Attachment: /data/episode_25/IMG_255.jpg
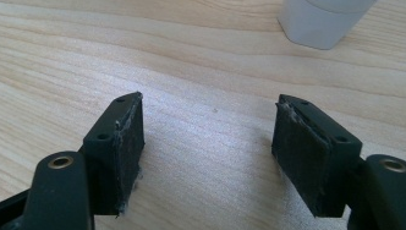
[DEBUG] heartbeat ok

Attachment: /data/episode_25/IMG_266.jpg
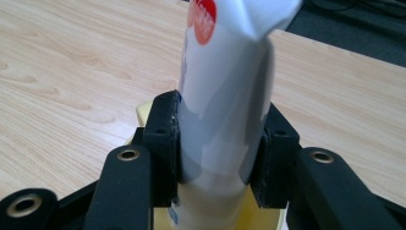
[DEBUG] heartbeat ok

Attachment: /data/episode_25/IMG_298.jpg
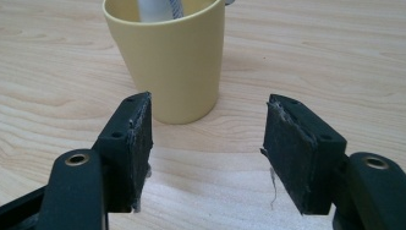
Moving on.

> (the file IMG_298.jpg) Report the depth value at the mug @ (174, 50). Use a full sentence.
The range from the camera to the mug @ (174, 50) is 6.6 in.
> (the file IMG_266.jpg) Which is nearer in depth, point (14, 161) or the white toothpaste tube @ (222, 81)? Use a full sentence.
Measured from the camera, the closer of point (14, 161) and the white toothpaste tube @ (222, 81) is the white toothpaste tube @ (222, 81).
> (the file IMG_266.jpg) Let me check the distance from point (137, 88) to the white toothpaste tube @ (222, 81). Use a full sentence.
Taking depth into account, point (137, 88) and the white toothpaste tube @ (222, 81) are 9.9 in apart.
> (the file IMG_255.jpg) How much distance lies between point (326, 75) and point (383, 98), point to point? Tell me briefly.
As the crow flies, point (326, 75) to point (383, 98) is 1.0 in.
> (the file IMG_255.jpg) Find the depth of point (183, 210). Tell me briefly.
Point (183, 210) is at a depth of 3.9 in.
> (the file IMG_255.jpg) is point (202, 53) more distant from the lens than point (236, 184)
Yep
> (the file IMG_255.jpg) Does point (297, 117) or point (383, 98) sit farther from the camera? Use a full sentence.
Of point (297, 117) and point (383, 98), the one sitting further away is point (383, 98).
